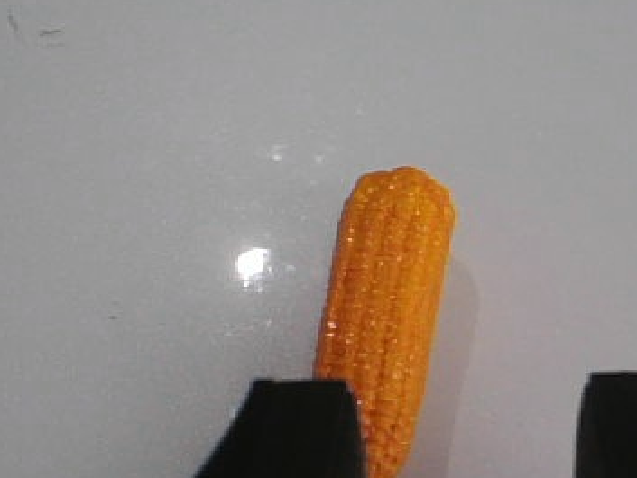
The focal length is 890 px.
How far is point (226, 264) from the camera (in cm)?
38.6
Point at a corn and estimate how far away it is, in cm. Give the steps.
Location: (396, 226)
Edge pixels: (321, 321), (431, 340)
Apparent size = sqrt((431 - 321)**2 + (340 - 321)**2) = 112 px
Real size ~ 4.2 cm
Distance = focal length * real size / apparent size = 890 * 4.2 / 112 = 33.4 cm
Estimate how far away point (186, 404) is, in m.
0.349
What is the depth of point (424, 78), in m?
0.450
